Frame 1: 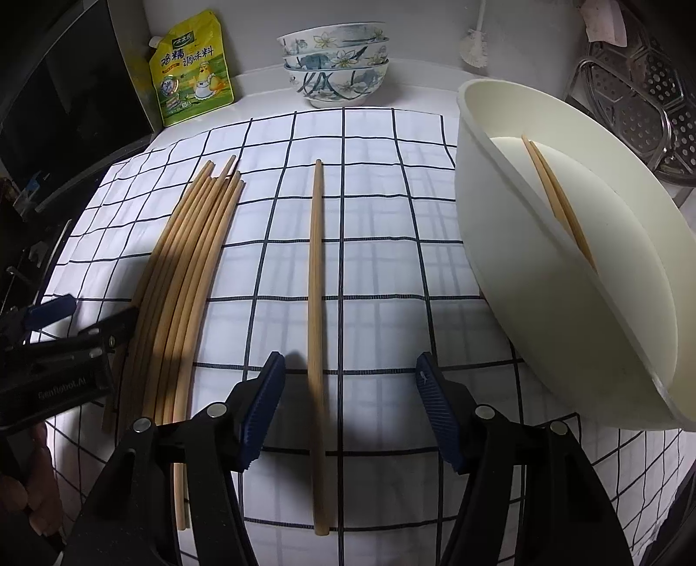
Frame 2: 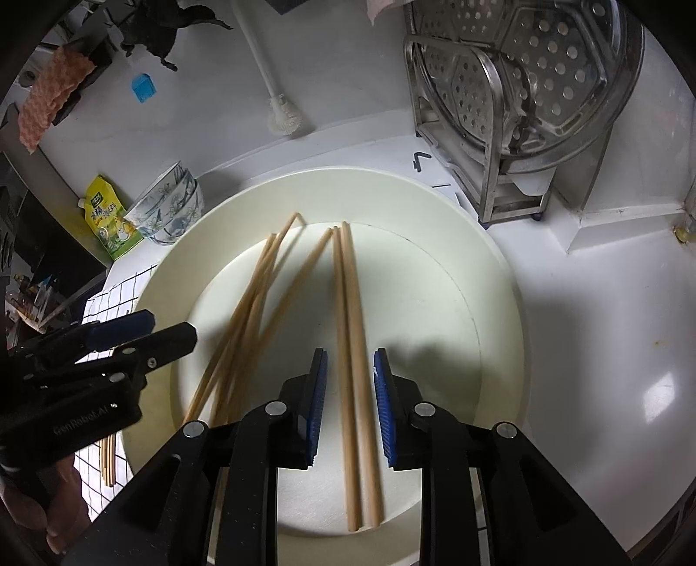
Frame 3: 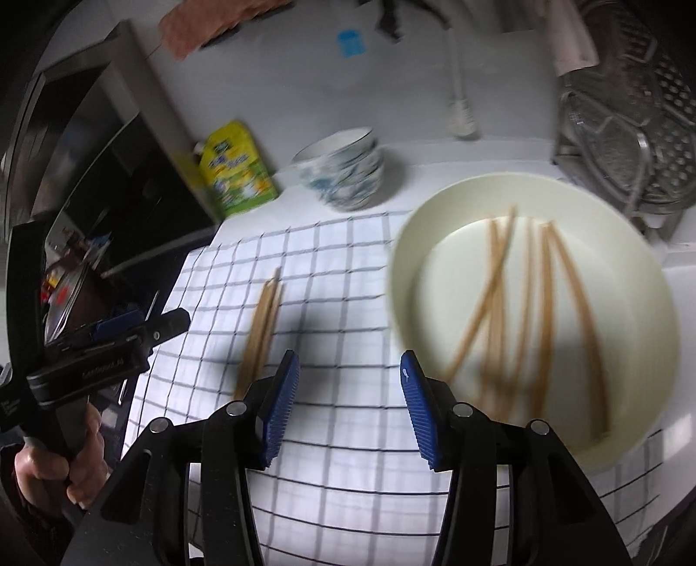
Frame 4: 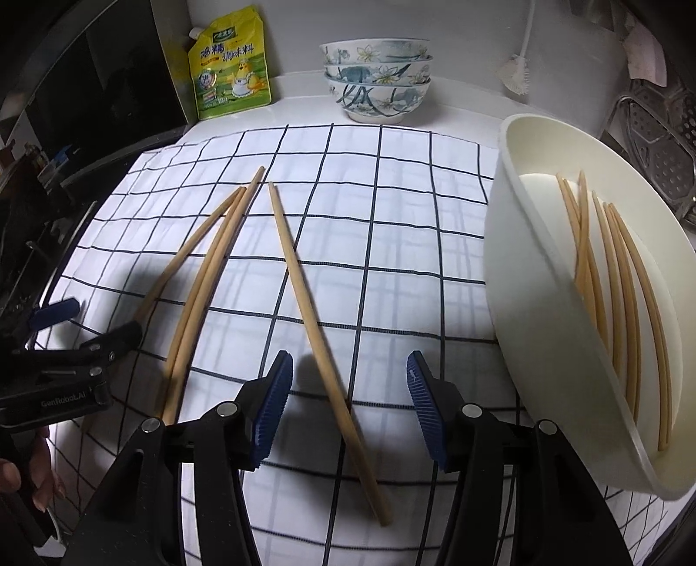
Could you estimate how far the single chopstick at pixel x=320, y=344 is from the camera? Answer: about 5.4 in
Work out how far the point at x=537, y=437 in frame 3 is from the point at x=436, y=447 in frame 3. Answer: about 1.3 in
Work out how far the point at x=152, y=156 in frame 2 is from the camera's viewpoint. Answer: about 12.5 in
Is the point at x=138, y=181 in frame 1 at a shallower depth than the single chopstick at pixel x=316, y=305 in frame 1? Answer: nope
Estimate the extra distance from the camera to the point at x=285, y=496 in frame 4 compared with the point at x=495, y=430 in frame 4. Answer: about 1.4 in
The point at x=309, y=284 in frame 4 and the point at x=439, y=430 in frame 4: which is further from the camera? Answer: the point at x=309, y=284 in frame 4
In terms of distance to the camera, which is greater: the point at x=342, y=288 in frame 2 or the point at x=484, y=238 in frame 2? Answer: the point at x=342, y=288 in frame 2
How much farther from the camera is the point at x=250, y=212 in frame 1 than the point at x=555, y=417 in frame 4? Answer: 3.7 in
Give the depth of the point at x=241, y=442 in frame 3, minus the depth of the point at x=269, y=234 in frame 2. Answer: -7.5 in
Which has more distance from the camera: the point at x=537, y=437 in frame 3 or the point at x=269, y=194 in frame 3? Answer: the point at x=269, y=194 in frame 3
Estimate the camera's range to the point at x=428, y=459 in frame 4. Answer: about 4.3 in
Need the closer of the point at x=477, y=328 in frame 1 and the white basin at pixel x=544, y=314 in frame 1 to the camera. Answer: the white basin at pixel x=544, y=314 in frame 1
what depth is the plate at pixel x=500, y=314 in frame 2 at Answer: about 5.1 in
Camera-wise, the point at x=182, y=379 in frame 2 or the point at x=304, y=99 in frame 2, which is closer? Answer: the point at x=182, y=379 in frame 2
